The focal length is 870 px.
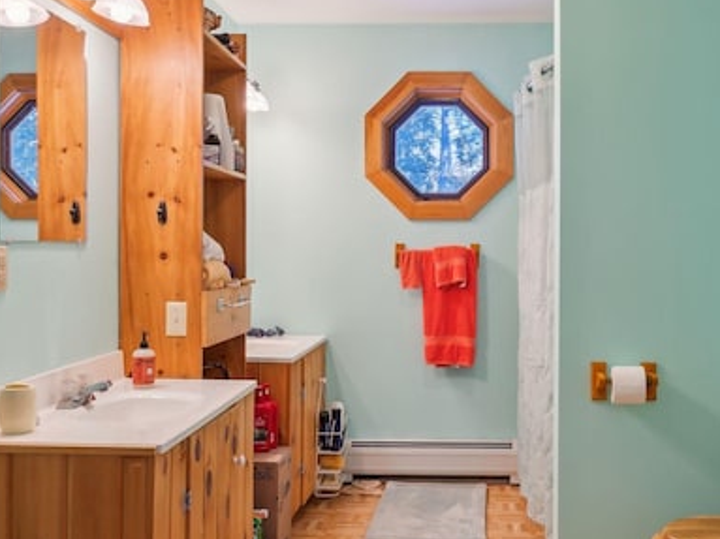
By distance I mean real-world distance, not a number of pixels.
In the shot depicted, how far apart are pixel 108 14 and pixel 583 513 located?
2.13 metres

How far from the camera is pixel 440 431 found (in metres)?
4.55

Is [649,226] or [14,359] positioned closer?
[14,359]

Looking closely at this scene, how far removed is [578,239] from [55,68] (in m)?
1.66

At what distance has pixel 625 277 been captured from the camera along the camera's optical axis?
9.25 feet

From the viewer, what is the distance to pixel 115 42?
2881mm

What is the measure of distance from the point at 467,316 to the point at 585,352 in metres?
1.61

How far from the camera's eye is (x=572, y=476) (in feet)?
9.35

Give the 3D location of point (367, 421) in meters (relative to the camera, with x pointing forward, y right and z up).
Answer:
(4.57, 0.04, -0.79)

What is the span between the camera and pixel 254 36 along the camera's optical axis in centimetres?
460

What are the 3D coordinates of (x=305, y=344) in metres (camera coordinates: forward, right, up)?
(4.11, -0.25, -0.35)

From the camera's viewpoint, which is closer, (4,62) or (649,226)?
(4,62)

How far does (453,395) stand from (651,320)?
1.85 metres

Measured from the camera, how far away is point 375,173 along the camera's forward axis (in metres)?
4.53

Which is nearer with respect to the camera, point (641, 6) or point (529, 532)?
point (641, 6)

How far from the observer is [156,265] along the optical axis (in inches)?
114

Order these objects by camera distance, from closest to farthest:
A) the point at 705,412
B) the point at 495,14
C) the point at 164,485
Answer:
1. the point at 164,485
2. the point at 705,412
3. the point at 495,14

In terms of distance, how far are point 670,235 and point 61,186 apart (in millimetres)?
1874

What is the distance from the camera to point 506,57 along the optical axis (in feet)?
14.7

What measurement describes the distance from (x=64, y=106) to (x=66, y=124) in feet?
0.17

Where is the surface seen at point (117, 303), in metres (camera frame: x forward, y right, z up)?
(2.89, -0.78, -0.11)

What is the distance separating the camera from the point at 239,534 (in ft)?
8.89

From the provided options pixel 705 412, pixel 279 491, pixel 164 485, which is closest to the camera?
pixel 164 485
